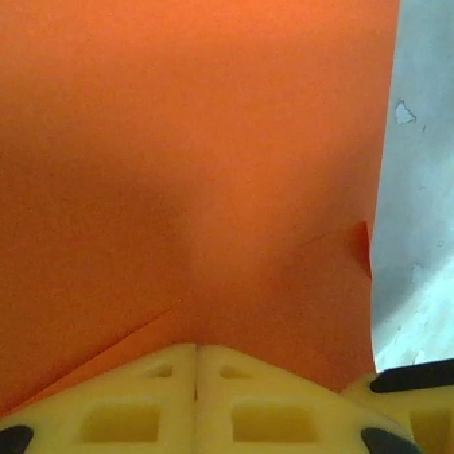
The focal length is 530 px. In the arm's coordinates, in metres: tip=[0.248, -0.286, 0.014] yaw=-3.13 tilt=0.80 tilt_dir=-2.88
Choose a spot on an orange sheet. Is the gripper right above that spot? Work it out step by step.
Orange sheet: pixel (116, 55)
Going straight down, the gripper lands at: (190, 368)
Gap right in the image ~ -0.014 m
Gap up in the image ~ 0.055 m
Image right, in the arm's axes = (cos(yaw), sin(yaw)) = (cos(-3.13), sin(-3.13)) = (-1.000, -0.012)
Image up, in the arm's axes = (-sin(yaw), cos(yaw)) = (0.012, -1.000)
Move = gap right * image right + gap up * image up = -0.014 * (-1.000, -0.012) + 0.055 * (0.012, -1.000) = (0.015, -0.055) m
New position = tip + move = (0.248, -0.286) + (0.015, -0.055) = (0.263, -0.341) m
Length of the move = sqrt(0.015**2 + (-0.055)**2) = 0.057 m
Lined up (within 0.02 m)? 0.057 >= 0.02, so no
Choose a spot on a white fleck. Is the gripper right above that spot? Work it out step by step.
White fleck: pixel (404, 116)
Going straight down, the gripper lands at: (190, 368)
Gap right in the image ~ 0.071 m
Gap up in the image ~ 0.038 m
Image right, in the arm's axes = (cos(yaw), sin(yaw)) = (cos(-3.13), sin(-3.13)) = (-1.000, -0.012)
Image up, in the arm's axes = (-sin(yaw), cos(yaw)) = (0.012, -1.000)
Move = gap right * image right + gap up * image up = 0.071 * (-1.000, -0.012) + 0.038 * (0.012, -1.000) = (-0.071, -0.039) m
New position = tip + move = (0.248, -0.286) + (-0.071, -0.039) = (0.177, -0.325) m
Length of the move = sqrt((-0.071)**2 + (-0.039)**2) = 0.081 m
Lined up (within 0.02 m)? 0.081 >= 0.02, so no
